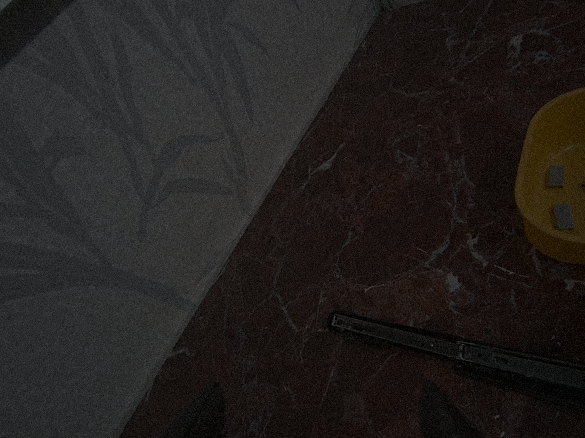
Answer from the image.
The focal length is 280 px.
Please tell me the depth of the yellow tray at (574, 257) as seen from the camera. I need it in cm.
24.7 centimeters
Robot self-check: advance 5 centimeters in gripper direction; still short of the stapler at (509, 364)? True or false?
true
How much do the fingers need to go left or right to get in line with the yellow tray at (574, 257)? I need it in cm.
right: 22.3 centimeters
